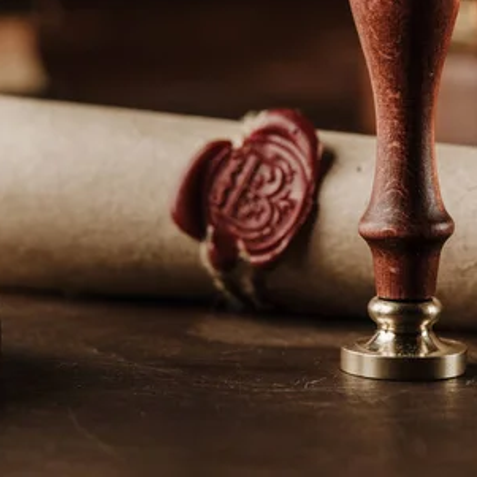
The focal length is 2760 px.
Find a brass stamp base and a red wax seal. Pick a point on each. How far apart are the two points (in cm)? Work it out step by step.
Brass stamp base: pixel (404, 346), depth ≈ 54.7 cm
Red wax seal: pixel (251, 190), depth ≈ 59.9 cm
Gap across the image ≈ 4.4 cm
Depth gap = 59.9 − 54.7 = 5.2 cm
Total distance = √(gap across the image² + depth gap²) = √(4.4² + 5.2²) = 6.8 cm
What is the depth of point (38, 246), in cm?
62.6
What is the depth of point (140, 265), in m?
0.617
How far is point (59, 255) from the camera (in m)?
0.624
